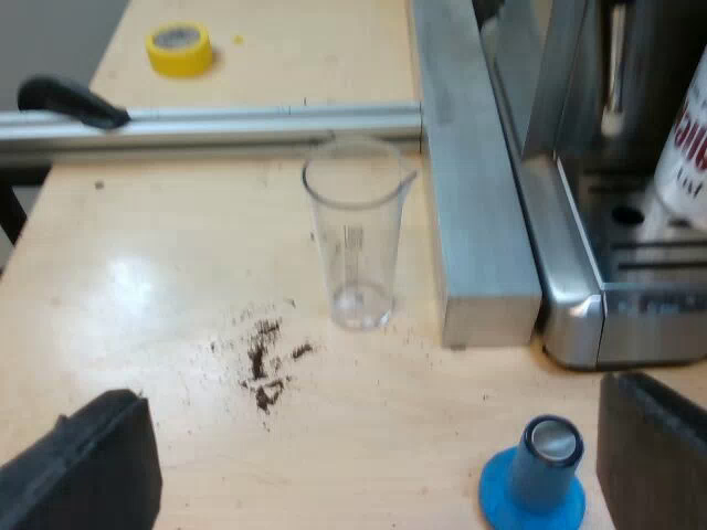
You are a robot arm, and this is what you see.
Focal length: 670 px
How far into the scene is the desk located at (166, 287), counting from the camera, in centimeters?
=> 43.3 centimeters
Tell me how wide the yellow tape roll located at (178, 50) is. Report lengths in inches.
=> 2.2 inches
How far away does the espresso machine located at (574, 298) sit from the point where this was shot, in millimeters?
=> 354 millimeters
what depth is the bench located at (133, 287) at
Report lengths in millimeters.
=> 434 millimeters
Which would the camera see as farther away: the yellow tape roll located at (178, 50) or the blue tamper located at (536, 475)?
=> The yellow tape roll
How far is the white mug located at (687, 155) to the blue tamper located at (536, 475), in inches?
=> 7.8 inches
